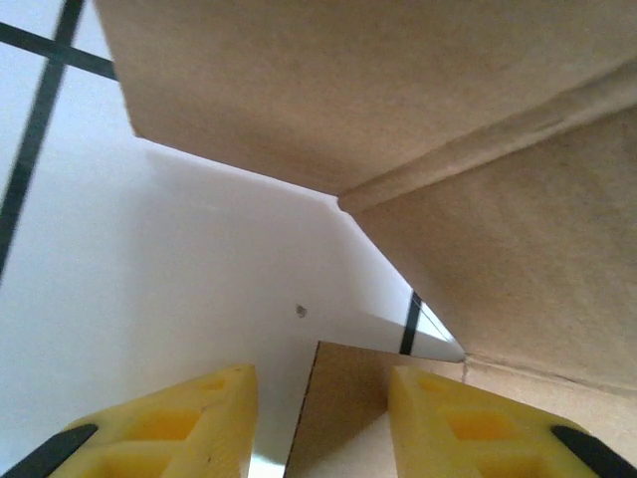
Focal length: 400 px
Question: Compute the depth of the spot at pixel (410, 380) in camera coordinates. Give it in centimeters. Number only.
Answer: 8.1

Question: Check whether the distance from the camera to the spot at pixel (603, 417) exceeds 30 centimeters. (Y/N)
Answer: N.

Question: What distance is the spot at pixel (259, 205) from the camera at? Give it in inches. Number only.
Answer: 3.9

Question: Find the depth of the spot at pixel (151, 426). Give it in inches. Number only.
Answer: 2.8

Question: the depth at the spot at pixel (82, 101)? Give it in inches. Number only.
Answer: 3.4

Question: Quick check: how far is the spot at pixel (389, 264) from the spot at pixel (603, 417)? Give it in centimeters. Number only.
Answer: 9.3

